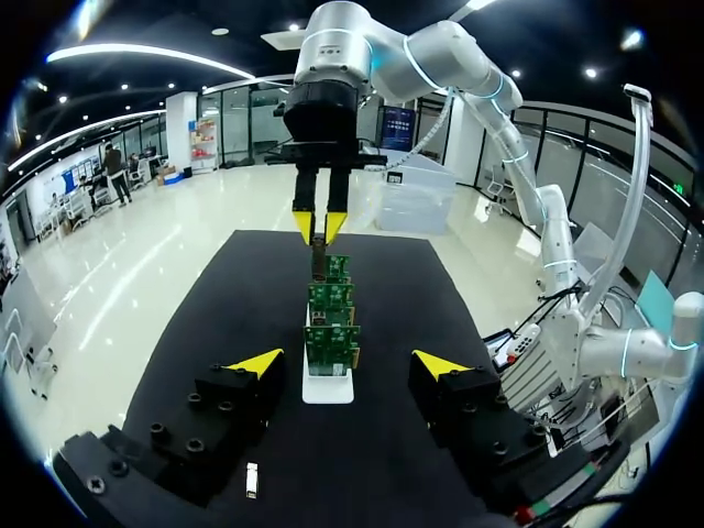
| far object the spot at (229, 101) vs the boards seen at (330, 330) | The spot at (229, 101). |
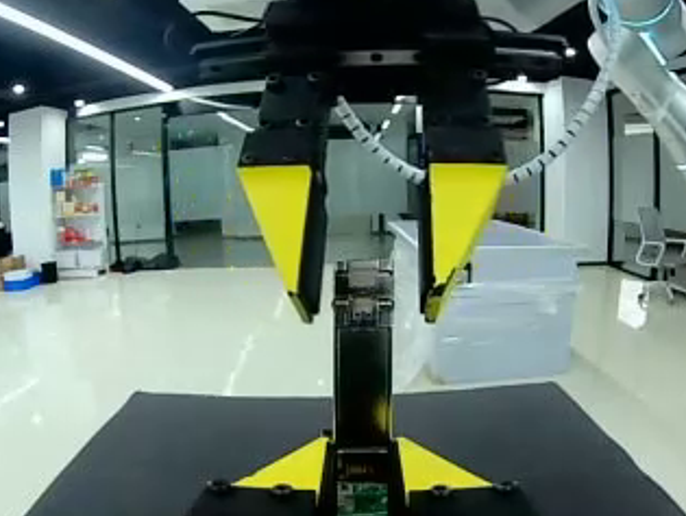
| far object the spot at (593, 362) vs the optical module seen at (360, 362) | The spot at (593, 362). |
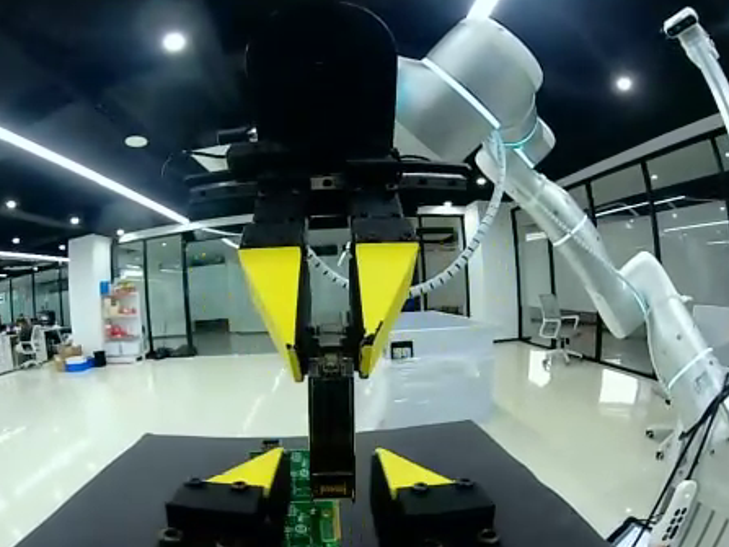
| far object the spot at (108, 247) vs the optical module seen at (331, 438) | The spot at (108, 247). |
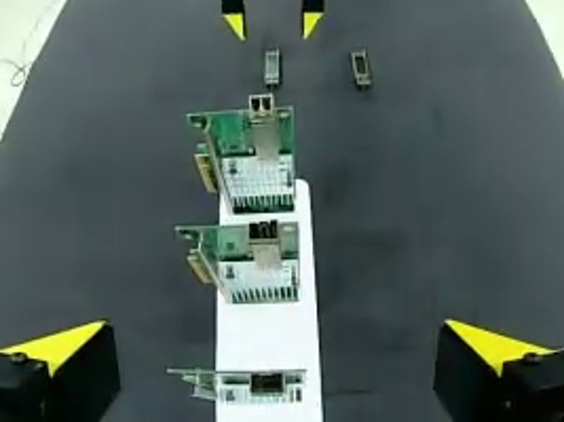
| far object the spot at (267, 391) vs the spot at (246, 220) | The spot at (246, 220). |
